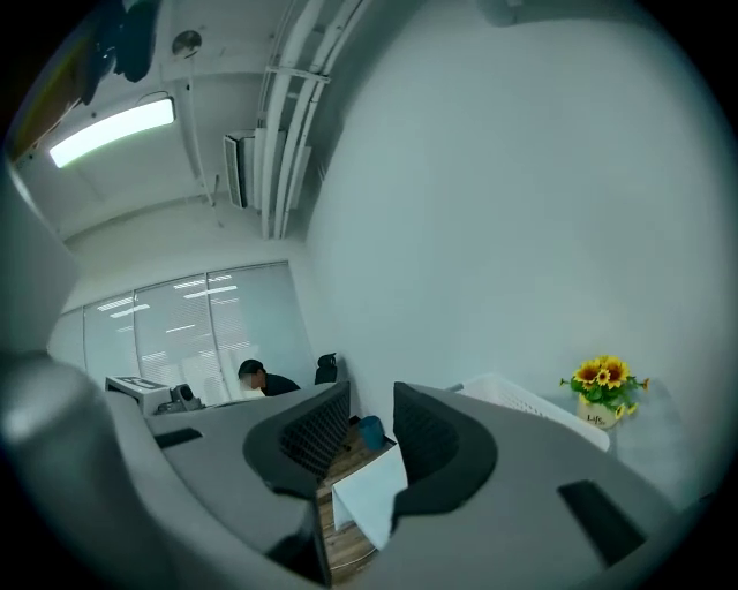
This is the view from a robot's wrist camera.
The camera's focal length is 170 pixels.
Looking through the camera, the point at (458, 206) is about 0.54 m away.
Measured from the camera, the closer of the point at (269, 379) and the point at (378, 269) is the point at (378, 269).
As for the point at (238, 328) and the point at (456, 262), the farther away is the point at (238, 328).
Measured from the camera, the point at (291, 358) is 1.95 m away.
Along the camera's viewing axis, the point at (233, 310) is 1.76 m out.
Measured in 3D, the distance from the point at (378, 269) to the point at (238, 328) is 1.86 m.
